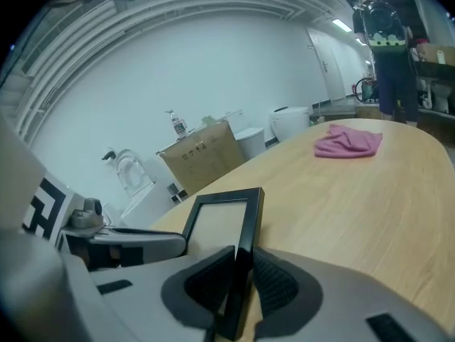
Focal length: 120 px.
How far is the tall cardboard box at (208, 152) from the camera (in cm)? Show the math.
Actual size ≈ 52.5 cm
Endpoints: (173, 174), (234, 137)
Size in pixels = √((234 − 173)² + (174 − 137)²) = 71 px
Distance = focal length × actual size / size in pixels = 120 × 52.5 / 71 = 88.7 cm
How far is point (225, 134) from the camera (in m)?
0.825
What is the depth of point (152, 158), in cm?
126.2
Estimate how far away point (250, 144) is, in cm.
115.0
